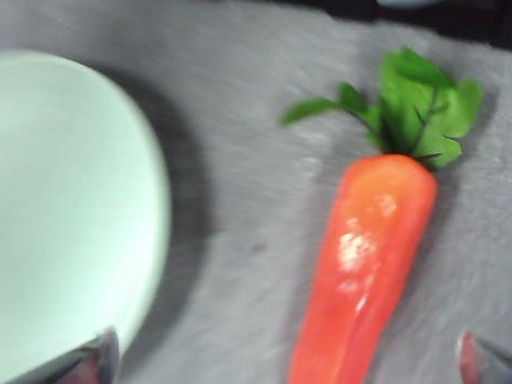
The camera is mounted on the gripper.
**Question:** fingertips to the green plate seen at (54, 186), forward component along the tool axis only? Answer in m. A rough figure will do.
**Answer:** roughly 0.14 m

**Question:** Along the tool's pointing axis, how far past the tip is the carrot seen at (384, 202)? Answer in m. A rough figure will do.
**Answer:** roughly 0.07 m

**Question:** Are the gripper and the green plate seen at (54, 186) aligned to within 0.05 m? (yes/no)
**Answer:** no

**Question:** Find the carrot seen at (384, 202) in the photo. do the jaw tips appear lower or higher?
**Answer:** lower

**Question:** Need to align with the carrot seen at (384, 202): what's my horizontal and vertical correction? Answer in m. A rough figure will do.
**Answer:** right by 0.04 m / up by 0.02 m

